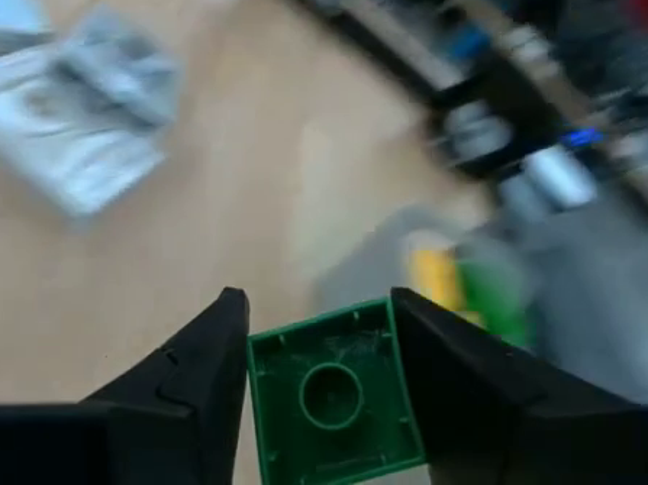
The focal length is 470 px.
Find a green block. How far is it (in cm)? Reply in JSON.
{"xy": [338, 436], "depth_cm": 9.0}
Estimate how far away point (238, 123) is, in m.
0.36
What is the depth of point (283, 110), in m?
0.41
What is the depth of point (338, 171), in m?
0.42
